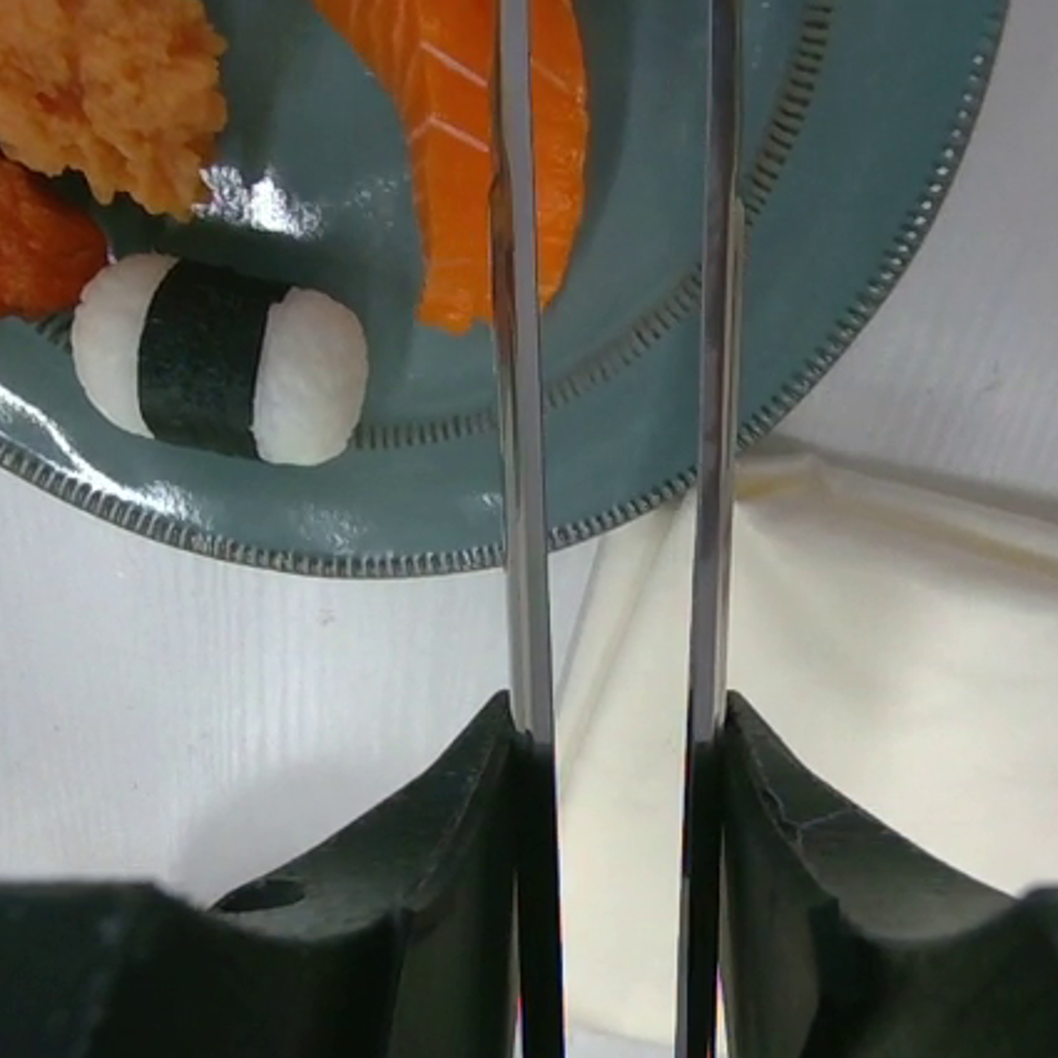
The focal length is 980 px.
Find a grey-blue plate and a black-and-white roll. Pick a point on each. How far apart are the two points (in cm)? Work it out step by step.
Grey-blue plate: pixel (867, 80), depth ≈ 16.1 cm
Black-and-white roll: pixel (197, 354), depth ≈ 16.1 cm
Gap in the image plane ≈ 12.0 cm
Depth gap = 16.1 − 16.1 = 0.0 cm
Distance = √(gap in the image plane² + depth gap²) = √(12.0² + 0.0²) = 12.0 cm
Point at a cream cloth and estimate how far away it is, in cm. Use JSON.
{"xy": [1044, 700], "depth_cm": 22.4}
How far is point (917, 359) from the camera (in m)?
0.202
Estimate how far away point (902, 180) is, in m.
0.166
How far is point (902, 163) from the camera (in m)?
0.164
